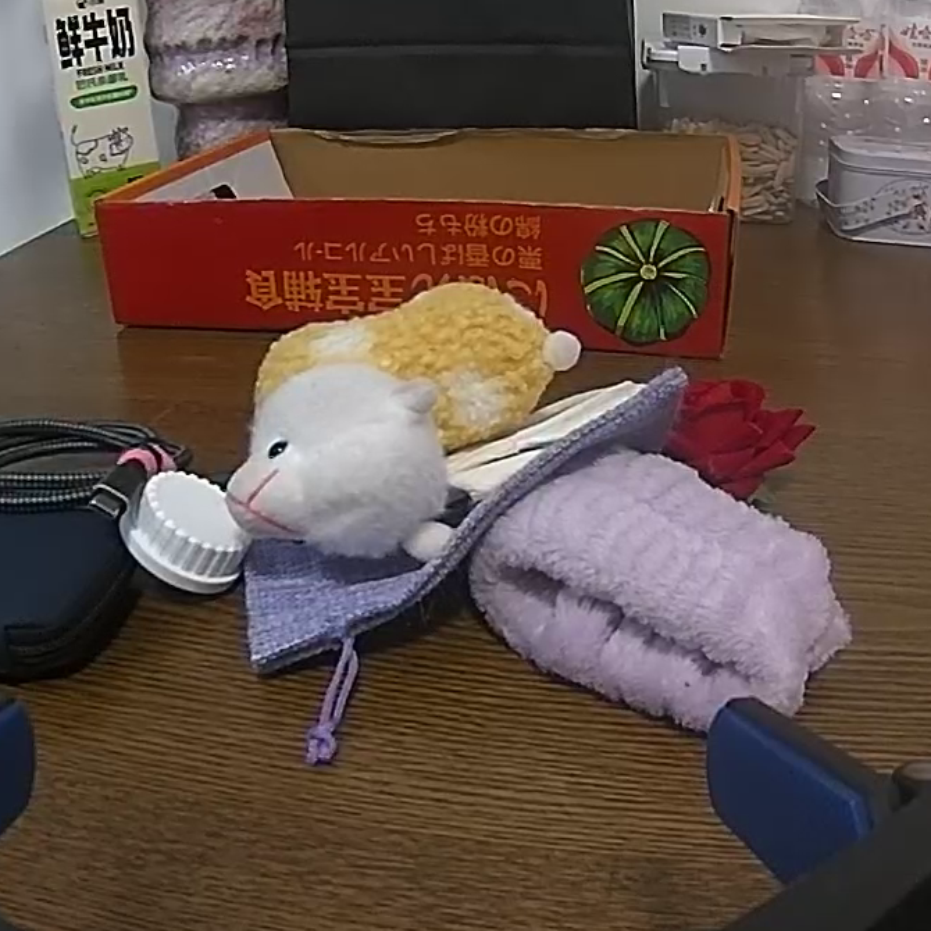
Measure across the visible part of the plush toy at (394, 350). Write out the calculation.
True size: about 8.6 cm
Edges: (299, 329), (546, 385)
Size in pixels = sqrt((546 - 299)^2 + (385 - 329)^2) = 253 px
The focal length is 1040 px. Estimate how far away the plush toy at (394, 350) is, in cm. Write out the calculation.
Distance from the camera = focal length * true size / size in pixels = 1040 * 8.6 / 253 = 35.4 cm
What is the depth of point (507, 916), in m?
0.200
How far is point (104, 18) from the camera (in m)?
0.705
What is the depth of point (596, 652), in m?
0.255
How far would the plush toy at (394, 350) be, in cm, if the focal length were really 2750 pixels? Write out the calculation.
Distance from the camera = focal length * true size / size in pixels = 2750 * 8.6 / 253 = 93.5 cm
